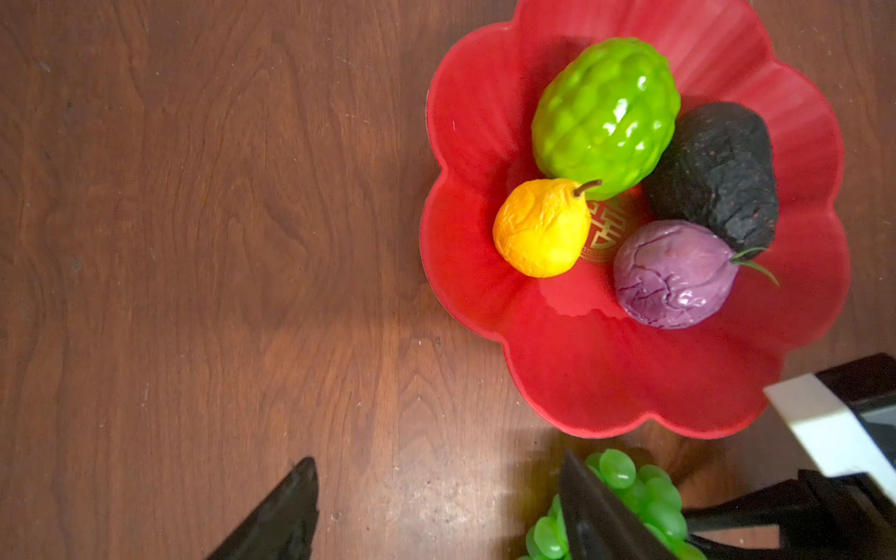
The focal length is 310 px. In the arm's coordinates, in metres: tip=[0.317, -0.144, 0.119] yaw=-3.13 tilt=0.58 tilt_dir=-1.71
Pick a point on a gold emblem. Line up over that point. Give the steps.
Gold emblem: at (605, 232)
Spot straight below the gripper: (421, 391)
Offset right in the picture ≈ 0.126 m
Offset up in the picture ≈ 0.097 m
Picture right, in the arm's axes = (cos(yaw), sin(yaw)) = (cos(-3.13), sin(-3.13)) = (-1.000, -0.012)
Picture up, in the arm's axes = (-sin(yaw), cos(yaw)) = (0.012, -1.000)
Move = offset right · picture right + offset up · picture up = 0.126 · (-1.000, -0.012) + 0.097 · (0.012, -1.000) = (-0.125, -0.099) m
Goal = tip + move = (0.317, -0.144) + (-0.125, -0.099) = (0.192, -0.243) m
Length of the move = √((-0.125)² + (-0.099)²) = 0.159 m
Lined up already (within 0.02 m)? 0.159 ≥ 0.02, so no
